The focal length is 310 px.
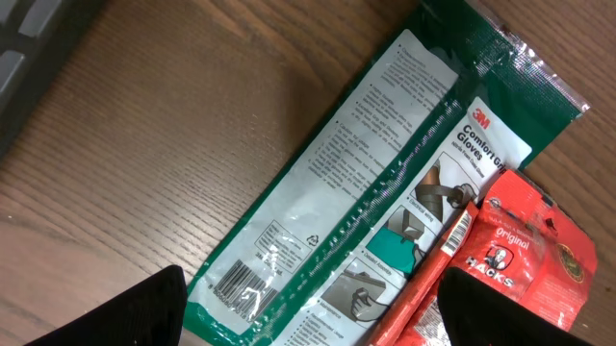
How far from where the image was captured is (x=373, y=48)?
8.68 inches

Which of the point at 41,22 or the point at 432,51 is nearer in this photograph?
the point at 41,22

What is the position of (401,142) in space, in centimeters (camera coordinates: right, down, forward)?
(6.2, -2.1, 21.2)

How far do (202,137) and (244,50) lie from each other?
6.7 cm

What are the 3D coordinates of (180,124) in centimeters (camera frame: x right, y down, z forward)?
(-9.0, -3.4, 21.6)

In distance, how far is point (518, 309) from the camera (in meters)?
0.067

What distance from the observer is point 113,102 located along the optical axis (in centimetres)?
21.1

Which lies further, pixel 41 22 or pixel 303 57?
pixel 303 57

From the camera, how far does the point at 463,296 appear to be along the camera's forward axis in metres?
0.081

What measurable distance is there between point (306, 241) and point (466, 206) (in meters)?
0.115

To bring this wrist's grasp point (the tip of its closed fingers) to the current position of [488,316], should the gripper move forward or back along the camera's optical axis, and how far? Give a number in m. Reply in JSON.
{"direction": "back", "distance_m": 0.025}

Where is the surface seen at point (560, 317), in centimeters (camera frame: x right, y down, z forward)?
(17.3, 10.0, 21.4)

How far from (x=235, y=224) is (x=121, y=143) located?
0.314ft

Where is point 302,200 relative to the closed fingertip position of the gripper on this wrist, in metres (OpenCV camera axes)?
(-0.004, -0.016, 0.117)

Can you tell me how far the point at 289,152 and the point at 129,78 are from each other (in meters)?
0.119

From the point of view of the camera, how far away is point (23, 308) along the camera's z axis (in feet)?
0.725

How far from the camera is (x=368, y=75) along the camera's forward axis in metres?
0.212

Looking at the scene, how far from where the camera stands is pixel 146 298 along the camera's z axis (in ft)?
0.253

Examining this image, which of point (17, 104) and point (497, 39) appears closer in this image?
point (17, 104)

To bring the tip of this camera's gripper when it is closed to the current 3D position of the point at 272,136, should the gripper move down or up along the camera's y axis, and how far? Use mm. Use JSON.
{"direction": "up", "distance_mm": 60}

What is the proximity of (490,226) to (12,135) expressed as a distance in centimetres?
32.6

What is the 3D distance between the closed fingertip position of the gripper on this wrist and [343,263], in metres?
0.127

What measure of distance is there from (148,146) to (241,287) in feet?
0.384

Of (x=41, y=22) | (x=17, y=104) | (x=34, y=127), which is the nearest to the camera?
(x=41, y=22)

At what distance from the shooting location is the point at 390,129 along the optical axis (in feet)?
0.692

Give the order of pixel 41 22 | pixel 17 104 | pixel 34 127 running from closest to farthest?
pixel 41 22 < pixel 17 104 < pixel 34 127

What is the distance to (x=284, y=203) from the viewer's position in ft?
0.698
